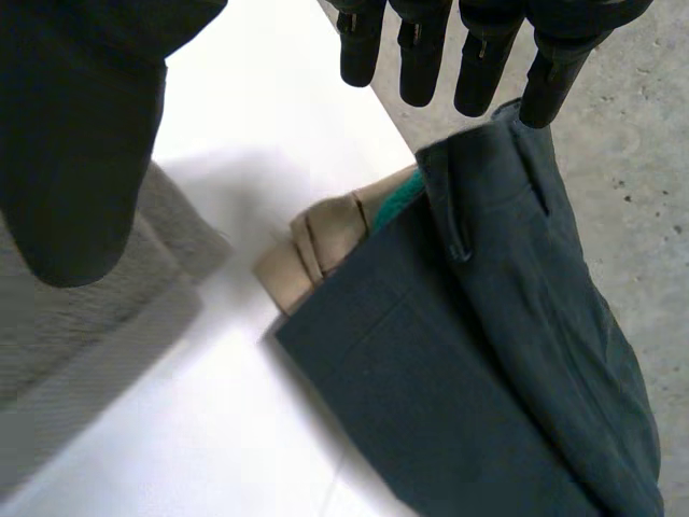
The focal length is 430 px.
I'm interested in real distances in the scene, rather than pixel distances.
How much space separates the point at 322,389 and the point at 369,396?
2.3 cm

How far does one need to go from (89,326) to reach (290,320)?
84 mm

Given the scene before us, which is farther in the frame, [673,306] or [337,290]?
[673,306]

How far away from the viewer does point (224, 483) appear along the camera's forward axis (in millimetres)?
171

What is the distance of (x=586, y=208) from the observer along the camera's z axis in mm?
566

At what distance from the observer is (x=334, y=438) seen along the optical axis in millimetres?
231

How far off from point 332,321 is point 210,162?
0.119 meters

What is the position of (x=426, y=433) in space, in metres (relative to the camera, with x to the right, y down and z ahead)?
(0.042, 0.086, 0.204)

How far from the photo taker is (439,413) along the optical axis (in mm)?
204

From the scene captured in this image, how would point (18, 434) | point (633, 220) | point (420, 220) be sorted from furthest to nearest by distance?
point (633, 220) > point (420, 220) > point (18, 434)

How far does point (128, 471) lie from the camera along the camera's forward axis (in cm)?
14.6

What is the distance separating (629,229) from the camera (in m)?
0.560

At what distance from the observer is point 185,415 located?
170mm

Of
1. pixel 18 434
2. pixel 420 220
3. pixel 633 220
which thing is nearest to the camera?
pixel 18 434

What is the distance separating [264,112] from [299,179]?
2.22 inches

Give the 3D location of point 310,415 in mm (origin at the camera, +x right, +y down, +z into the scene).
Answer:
(-16, 85, 224)

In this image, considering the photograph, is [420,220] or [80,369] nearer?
[80,369]

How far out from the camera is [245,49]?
0.336 metres

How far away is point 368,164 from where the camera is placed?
444 mm

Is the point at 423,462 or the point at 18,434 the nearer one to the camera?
the point at 18,434

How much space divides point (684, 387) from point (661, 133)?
0.391m

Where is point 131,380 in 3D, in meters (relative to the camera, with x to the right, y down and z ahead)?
(-0.079, 0.048, 0.159)

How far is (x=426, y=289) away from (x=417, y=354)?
0.104ft
